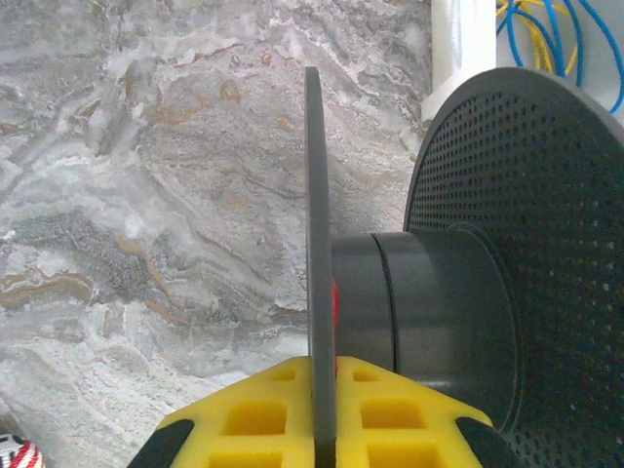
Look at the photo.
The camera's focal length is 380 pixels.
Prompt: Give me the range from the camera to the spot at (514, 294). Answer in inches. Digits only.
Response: 4.6

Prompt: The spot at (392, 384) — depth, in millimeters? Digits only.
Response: 75

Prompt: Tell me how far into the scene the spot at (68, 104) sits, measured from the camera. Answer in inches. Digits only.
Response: 9.5

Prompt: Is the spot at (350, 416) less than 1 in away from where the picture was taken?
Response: nope

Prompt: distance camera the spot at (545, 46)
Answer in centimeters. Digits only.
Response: 28.1

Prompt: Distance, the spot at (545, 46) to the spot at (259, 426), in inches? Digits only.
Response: 12.9

